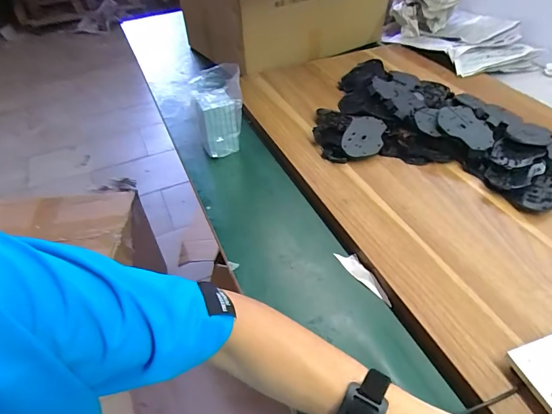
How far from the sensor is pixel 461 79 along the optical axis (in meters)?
0.940

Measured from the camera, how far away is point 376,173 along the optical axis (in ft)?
2.183

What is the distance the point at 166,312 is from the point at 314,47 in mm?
1038

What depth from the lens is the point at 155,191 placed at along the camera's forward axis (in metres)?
1.754

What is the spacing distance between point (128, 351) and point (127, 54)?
2448 millimetres

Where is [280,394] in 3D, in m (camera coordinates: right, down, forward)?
(0.004, 0.176, 0.354)

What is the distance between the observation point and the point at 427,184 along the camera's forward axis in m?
0.645

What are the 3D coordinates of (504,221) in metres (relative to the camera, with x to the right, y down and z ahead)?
(0.362, 0.023, 0.597)

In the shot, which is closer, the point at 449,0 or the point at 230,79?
the point at 230,79

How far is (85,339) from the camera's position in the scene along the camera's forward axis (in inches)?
10.97

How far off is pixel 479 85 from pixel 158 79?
819 millimetres

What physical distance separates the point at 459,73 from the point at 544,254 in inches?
22.58

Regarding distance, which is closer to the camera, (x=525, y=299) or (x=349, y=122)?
(x=525, y=299)

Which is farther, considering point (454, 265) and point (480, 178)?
point (480, 178)

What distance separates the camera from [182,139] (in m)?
0.808

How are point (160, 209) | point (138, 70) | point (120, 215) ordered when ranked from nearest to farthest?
point (120, 215), point (160, 209), point (138, 70)

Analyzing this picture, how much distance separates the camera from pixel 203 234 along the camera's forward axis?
4.501 ft

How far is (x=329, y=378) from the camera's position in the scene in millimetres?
336

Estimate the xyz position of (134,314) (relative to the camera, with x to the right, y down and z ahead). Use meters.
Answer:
(-0.113, 0.086, 0.302)

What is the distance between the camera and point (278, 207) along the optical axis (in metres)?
0.644

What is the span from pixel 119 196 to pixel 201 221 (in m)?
0.372

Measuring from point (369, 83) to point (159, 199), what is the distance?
1182 mm

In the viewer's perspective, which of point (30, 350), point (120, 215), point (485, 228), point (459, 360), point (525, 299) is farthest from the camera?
point (120, 215)
